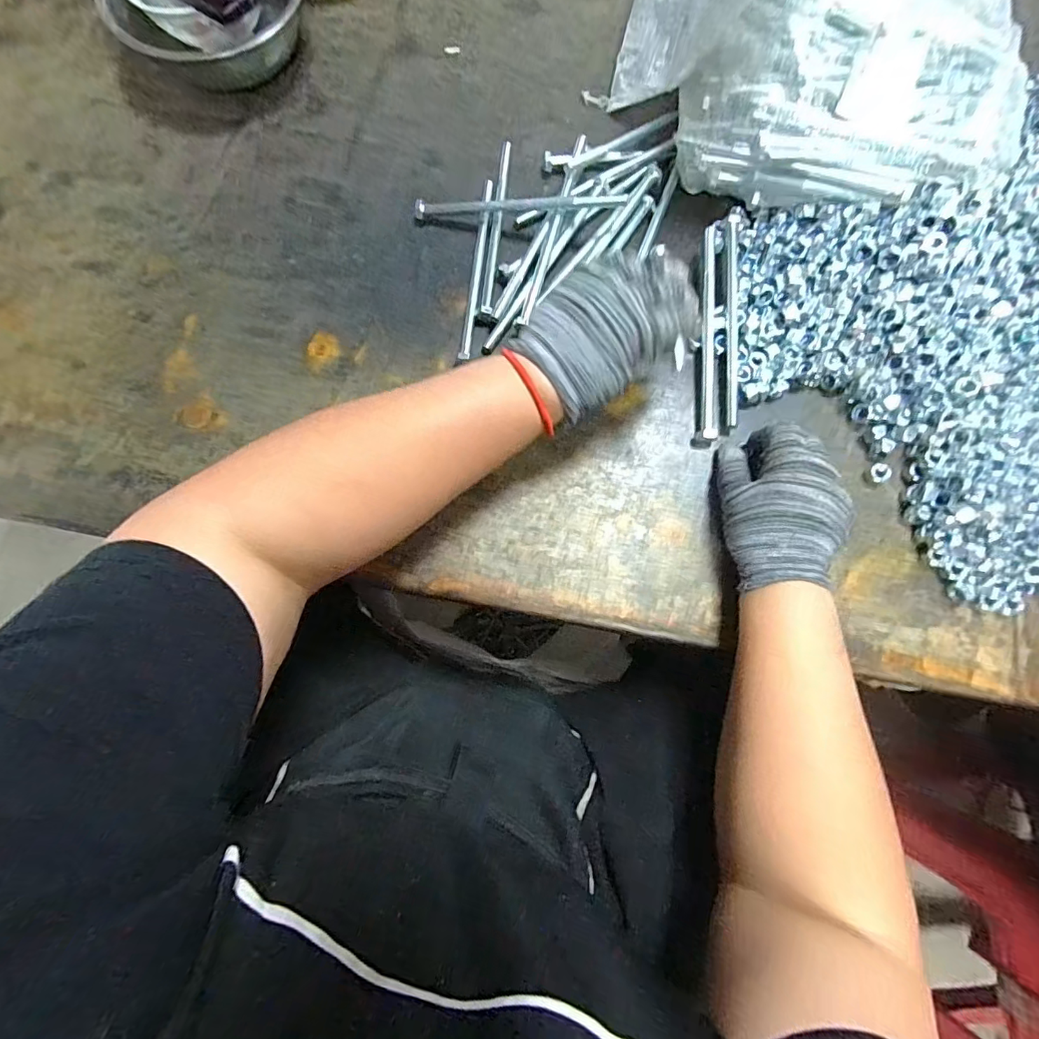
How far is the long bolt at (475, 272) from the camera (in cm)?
44.8
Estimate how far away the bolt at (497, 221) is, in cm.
45.3
